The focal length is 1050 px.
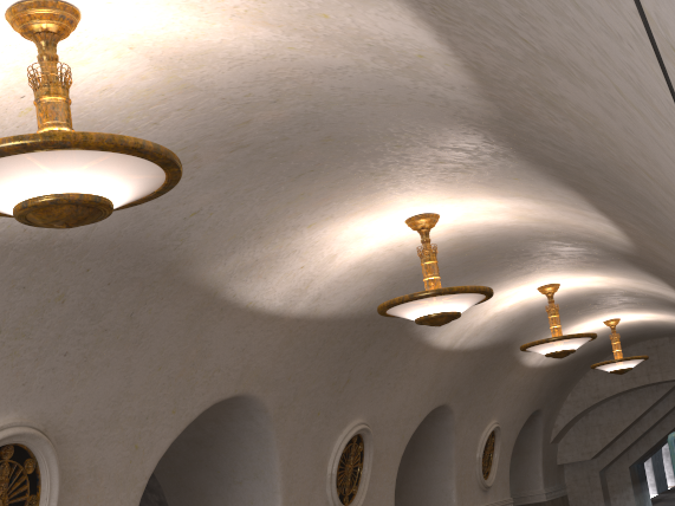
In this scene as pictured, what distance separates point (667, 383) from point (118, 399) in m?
16.9

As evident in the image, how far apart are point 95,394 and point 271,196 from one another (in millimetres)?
2044

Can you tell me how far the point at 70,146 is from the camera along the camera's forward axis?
4144 millimetres

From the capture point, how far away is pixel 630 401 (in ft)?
74.9

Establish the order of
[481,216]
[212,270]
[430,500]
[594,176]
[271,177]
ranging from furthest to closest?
1. [430,500]
2. [481,216]
3. [212,270]
4. [271,177]
5. [594,176]

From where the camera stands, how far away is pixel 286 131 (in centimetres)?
657

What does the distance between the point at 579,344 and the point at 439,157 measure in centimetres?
660

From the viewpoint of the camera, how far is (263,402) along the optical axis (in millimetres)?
10471

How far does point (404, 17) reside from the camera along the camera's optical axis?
4.19 m

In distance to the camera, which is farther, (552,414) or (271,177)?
(552,414)

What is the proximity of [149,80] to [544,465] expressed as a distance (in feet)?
60.0

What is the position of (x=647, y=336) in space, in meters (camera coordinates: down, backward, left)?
(1.72, -21.22, -6.41)

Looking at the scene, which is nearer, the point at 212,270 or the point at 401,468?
the point at 212,270

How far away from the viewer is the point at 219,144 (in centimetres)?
658

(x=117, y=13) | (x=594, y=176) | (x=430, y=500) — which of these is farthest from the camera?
(x=430, y=500)

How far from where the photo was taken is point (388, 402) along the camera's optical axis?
43.9 ft

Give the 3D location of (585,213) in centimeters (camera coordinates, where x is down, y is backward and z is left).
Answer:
(-31, -814, -195)

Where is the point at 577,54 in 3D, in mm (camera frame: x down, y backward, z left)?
(-528, -2783, -640)

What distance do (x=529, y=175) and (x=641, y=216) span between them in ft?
3.00

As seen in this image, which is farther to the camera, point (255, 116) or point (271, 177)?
point (271, 177)

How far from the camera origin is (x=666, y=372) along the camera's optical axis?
2174 centimetres

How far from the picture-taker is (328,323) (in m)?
10.6

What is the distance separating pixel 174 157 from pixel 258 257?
13.4 ft
